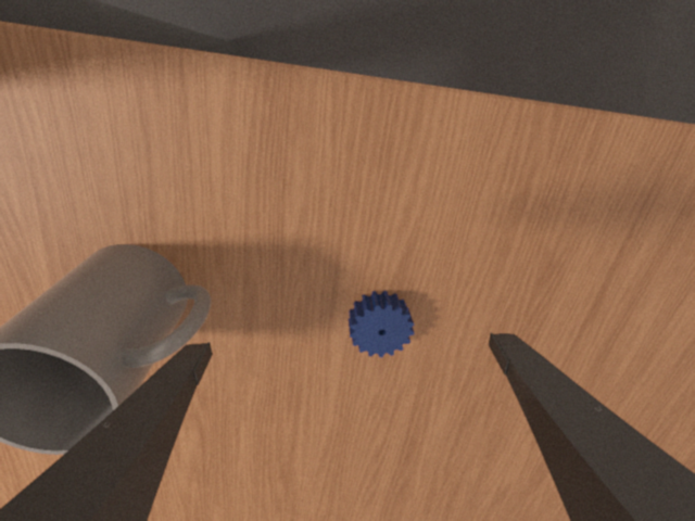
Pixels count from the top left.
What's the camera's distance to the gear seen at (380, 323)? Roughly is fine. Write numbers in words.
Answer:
Eleven inches.
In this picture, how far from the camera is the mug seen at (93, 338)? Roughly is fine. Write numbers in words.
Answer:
Eight inches.
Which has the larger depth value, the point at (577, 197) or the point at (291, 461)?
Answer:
The point at (291, 461).
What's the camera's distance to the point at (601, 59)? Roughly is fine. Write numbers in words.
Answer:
Forty-two inches.
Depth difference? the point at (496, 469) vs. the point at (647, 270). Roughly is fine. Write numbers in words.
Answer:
Four inches.
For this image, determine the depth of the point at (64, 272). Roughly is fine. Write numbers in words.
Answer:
Eleven inches.
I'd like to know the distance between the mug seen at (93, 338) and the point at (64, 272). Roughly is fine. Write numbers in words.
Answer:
Five inches.
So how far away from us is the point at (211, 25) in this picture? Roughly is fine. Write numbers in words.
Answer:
Thirty-nine inches.
